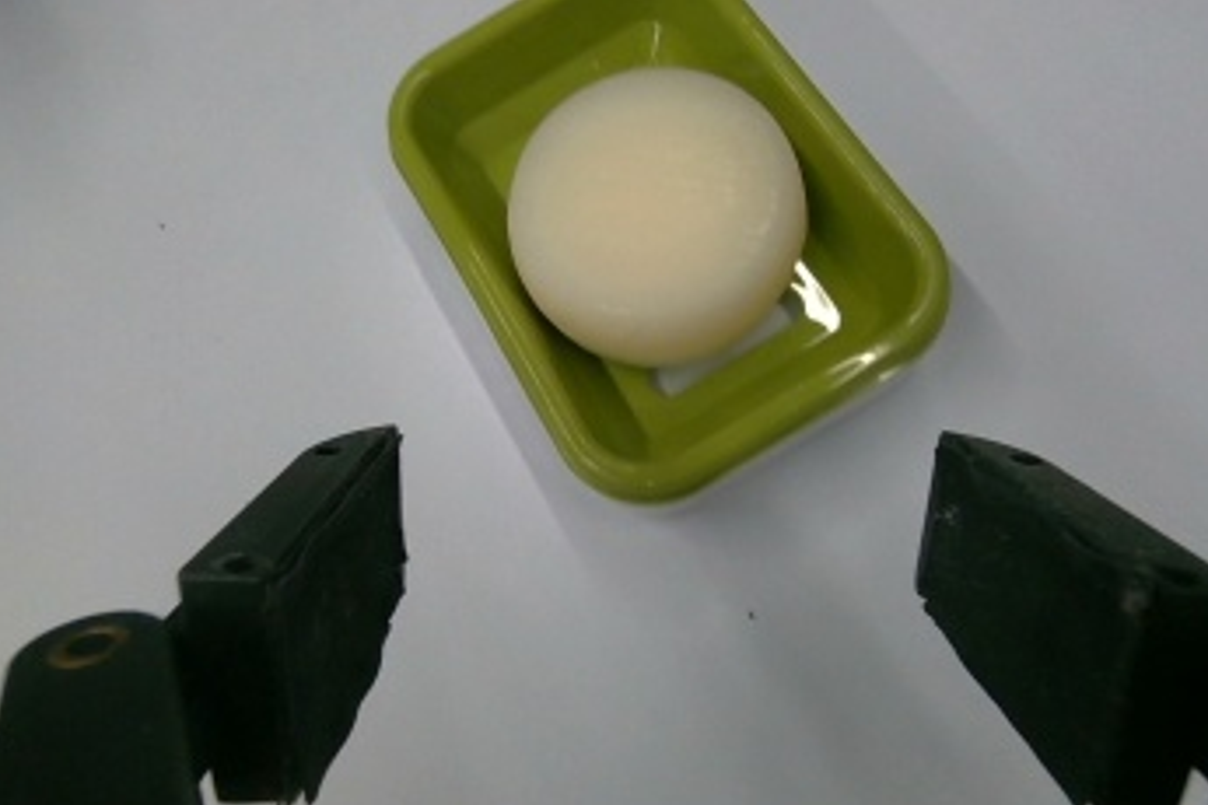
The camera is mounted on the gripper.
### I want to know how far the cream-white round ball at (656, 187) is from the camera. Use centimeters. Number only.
16.3

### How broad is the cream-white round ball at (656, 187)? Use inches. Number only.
2.5

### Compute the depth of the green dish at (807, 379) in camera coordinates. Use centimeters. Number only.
15.9

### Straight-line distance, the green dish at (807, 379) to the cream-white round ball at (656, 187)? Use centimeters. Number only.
5.2

